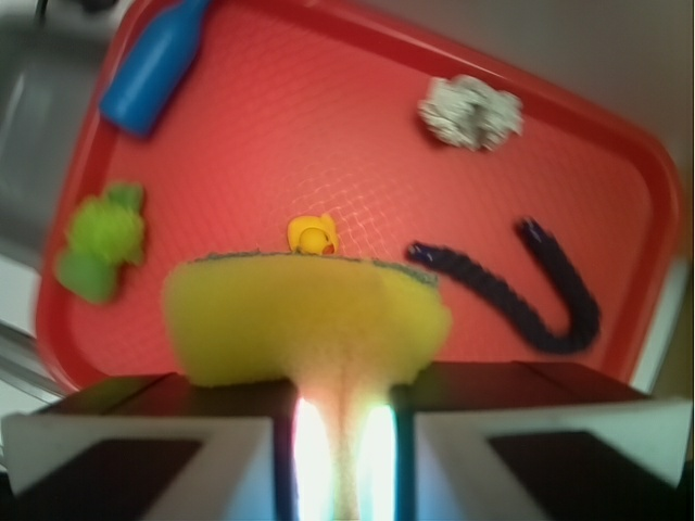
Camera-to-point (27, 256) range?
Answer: Roughly 23.3 centimeters
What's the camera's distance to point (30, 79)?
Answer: Roughly 22.5 centimeters
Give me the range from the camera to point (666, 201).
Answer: Roughly 24.9 centimeters
